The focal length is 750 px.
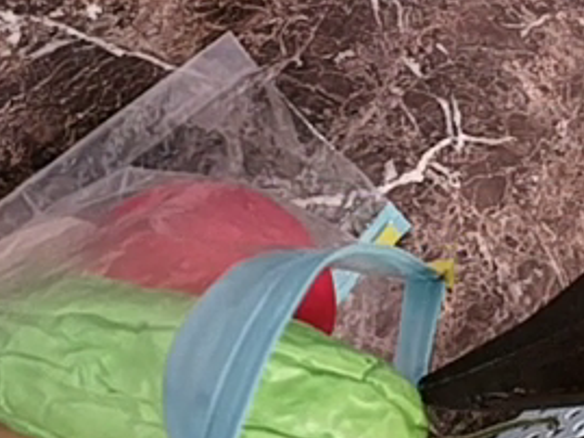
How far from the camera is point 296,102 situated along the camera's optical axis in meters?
0.367

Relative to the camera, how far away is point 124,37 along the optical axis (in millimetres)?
335

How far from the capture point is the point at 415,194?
1.255ft

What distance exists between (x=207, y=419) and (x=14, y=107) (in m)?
0.246

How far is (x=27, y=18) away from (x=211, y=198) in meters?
0.161

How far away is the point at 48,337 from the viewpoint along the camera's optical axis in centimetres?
15.0

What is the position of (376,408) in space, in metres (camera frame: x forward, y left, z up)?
(0.164, -0.020, -0.043)

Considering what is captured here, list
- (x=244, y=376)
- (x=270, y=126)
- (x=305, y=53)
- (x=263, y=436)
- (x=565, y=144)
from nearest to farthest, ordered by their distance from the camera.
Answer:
(x=244, y=376) < (x=263, y=436) < (x=270, y=126) < (x=305, y=53) < (x=565, y=144)

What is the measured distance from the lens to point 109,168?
30.8 cm

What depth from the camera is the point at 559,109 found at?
0.469m

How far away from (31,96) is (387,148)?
18.2 cm

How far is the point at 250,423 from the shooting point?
15.6 cm

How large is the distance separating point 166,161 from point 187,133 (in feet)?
0.062

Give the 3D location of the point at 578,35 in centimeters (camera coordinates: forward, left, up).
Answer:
(51.5, -21.5, 13.2)

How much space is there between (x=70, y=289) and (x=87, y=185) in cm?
14.9

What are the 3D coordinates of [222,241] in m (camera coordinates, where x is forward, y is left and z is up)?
(0.203, 0.019, -0.006)

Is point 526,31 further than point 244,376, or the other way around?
point 526,31

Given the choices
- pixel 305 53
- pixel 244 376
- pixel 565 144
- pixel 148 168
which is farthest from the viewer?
pixel 565 144

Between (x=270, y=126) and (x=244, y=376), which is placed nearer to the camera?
(x=244, y=376)

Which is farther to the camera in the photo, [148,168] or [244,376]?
[148,168]

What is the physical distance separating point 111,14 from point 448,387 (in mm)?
242

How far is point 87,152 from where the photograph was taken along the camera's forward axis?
0.306 metres

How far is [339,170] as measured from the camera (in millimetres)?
365
